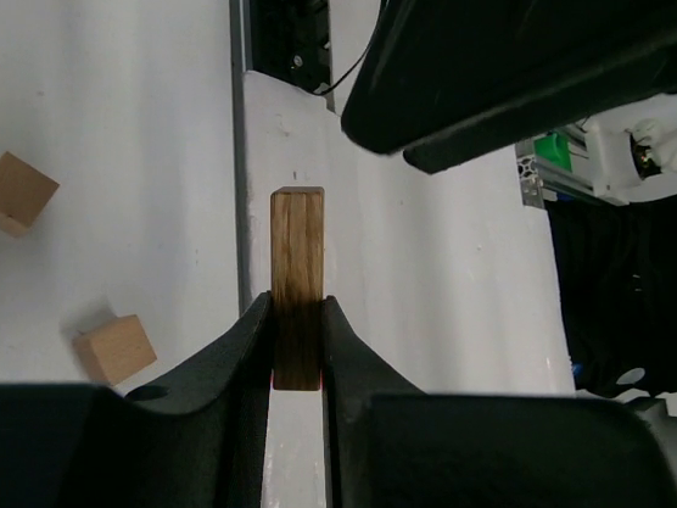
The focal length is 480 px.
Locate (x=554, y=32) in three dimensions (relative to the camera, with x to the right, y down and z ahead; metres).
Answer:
(0.036, -0.037, 0.080)

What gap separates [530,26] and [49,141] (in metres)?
0.283

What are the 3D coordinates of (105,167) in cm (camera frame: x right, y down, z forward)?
(-14.9, -5.5, 29.5)

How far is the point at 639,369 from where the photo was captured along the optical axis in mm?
895

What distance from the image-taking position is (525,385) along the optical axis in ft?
2.132

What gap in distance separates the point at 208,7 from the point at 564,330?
74.3cm

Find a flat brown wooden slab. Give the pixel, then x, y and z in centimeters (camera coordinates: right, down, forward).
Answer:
[296,257], at (-1.2, 0.1, 13.3)

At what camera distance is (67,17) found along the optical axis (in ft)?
0.958

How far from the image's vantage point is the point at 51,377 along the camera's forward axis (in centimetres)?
25.7

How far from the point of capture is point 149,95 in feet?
1.064

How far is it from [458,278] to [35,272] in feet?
1.453

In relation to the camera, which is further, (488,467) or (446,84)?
(446,84)

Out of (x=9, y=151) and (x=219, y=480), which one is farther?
(x=9, y=151)

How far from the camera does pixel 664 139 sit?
91.8 centimetres

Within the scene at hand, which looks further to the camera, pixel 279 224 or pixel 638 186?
pixel 638 186

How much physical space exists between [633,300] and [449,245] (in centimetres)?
56.1

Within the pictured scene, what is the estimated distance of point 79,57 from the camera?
0.294m

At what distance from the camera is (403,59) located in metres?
0.089
